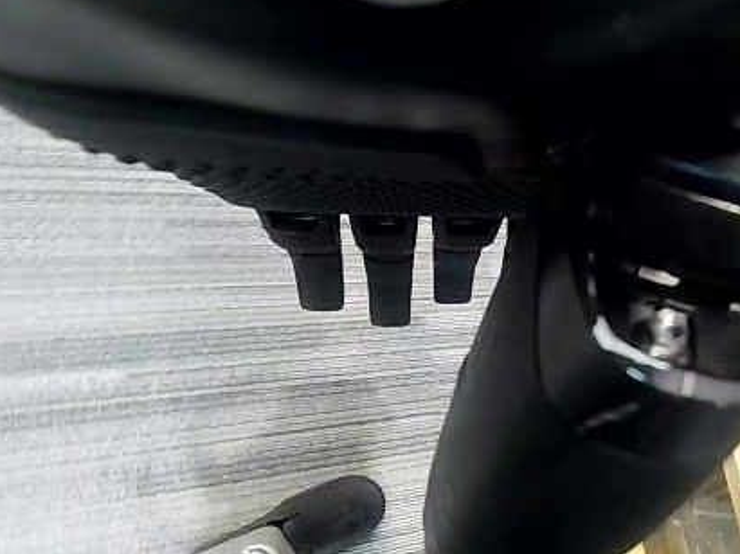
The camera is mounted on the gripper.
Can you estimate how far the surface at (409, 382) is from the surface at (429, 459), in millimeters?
Best guess: 88 mm.
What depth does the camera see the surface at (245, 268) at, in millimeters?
It's roughly 615 mm from the lens.
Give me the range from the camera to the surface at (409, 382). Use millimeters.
It's 604 mm away.
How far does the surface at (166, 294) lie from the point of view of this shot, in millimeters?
600 mm from the camera.
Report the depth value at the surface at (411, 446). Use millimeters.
About 587 mm from the camera.
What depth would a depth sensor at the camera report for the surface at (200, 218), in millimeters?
About 623 mm from the camera.
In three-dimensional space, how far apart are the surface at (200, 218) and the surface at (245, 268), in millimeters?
It comes to 71 mm.
